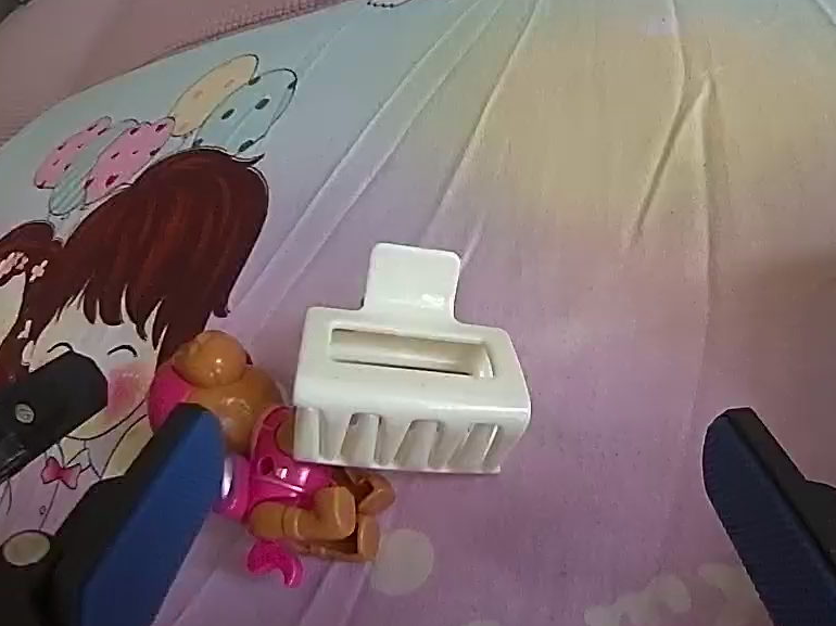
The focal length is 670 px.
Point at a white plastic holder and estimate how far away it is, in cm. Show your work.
Location: (405, 387)
Opposite edges: (301, 346), (522, 372)
Size in pixels = sqrt((522 - 301)**2 + (372 - 346)**2) = 223 px
Actual size ~ 4.9 cm
Depth = focal length * actual size / size in pixels = 670 * 4.9 / 223 = 14.7 cm
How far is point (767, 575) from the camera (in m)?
0.080
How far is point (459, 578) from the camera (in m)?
0.142
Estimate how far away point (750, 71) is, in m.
0.194
